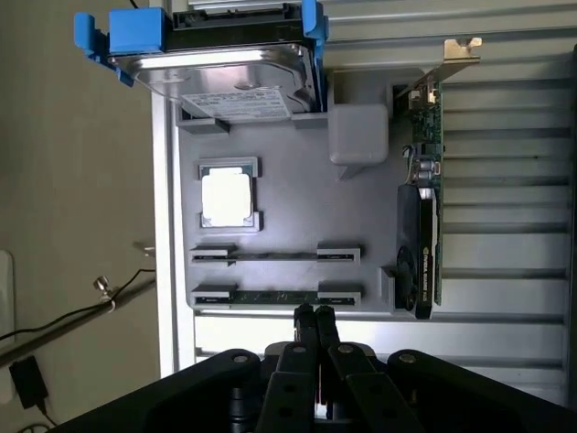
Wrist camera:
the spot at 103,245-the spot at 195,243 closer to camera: the spot at 195,243
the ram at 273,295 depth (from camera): 31.5 centimetres
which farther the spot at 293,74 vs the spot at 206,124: the spot at 206,124
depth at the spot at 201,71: 18.7 centimetres
